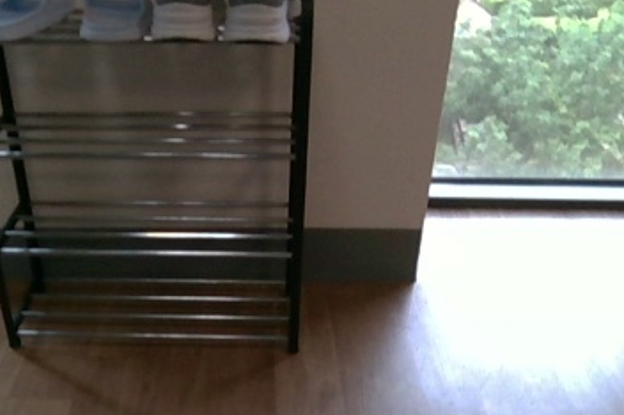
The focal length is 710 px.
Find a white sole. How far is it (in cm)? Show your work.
Position in the image: (250, 22)
Opposite edges: (226, 23), (288, 23)
Apparent size = 288 - 226 = 62 px
Real size ≈ 8.5 cm
Depth = focal length * real size / apparent size = 710 * 8.5 / 62 = 97.3 cm
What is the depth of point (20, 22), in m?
0.985
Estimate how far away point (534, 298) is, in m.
1.400
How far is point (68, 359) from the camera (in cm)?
124.2
